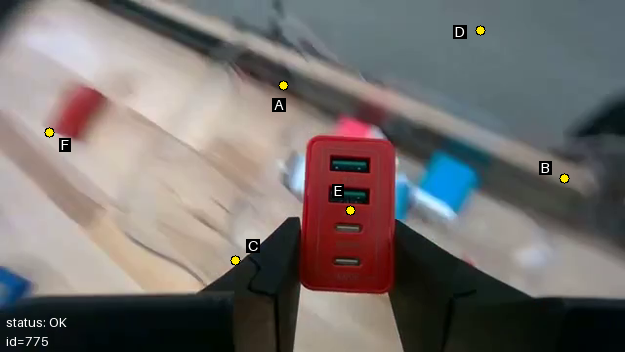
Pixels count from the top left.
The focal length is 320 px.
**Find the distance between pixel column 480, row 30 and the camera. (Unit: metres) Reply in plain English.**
Pixel column 480, row 30 is at a depth of 0.287 metres.

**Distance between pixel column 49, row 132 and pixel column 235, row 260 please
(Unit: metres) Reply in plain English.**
The direct distance between pixel column 49, row 132 and pixel column 235, row 260 works out to 0.308 metres.

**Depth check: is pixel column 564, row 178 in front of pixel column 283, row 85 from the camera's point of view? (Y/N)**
Y

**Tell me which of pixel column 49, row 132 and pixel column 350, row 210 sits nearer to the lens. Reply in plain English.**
The nearer to the camera, of pixel column 49, row 132 and pixel column 350, row 210, is pixel column 350, row 210.

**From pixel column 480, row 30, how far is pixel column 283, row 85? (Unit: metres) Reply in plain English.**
The segment joining pixel column 480, row 30 and pixel column 283, row 85 has a length of 0.190 metres.

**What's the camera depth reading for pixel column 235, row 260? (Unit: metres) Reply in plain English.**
Seen from the camera, pixel column 235, row 260 lies at a depth of 0.277 metres.

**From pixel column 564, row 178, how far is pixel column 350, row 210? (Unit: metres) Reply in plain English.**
A string stretched from pixel column 564, row 178 to pixel column 350, row 210 would measure 0.206 metres.

